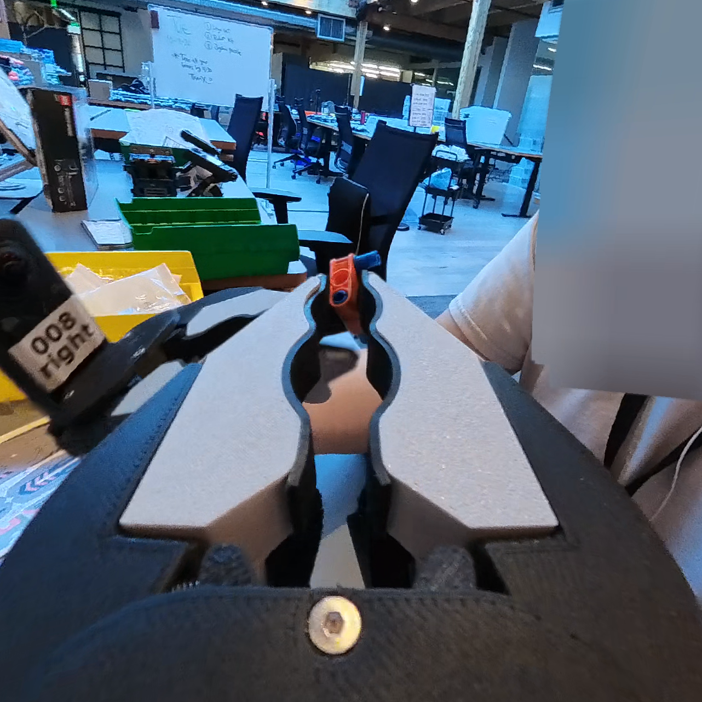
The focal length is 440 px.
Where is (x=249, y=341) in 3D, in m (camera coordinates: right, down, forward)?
(-0.024, -0.003, 0.102)

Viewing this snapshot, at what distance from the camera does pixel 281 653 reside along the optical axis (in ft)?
0.166

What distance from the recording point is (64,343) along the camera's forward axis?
0.700ft

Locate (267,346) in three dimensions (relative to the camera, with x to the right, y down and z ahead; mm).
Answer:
(-19, -2, 100)

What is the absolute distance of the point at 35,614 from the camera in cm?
5.7

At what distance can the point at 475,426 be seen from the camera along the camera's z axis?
3.21 inches

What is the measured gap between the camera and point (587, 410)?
36.7 centimetres

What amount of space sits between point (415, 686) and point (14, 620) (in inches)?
1.92

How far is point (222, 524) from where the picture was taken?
6.7 centimetres

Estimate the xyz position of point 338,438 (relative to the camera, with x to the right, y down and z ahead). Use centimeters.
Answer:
(-1.1, 7.4, 39.1)

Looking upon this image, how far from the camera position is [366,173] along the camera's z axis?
157.3 centimetres

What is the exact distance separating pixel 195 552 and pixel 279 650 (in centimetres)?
2.0

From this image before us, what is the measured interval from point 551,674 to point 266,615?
3.1 cm

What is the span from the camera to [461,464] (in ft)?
0.246

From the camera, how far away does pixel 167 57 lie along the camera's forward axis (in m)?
3.149

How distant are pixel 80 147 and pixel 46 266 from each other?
105.2 centimetres
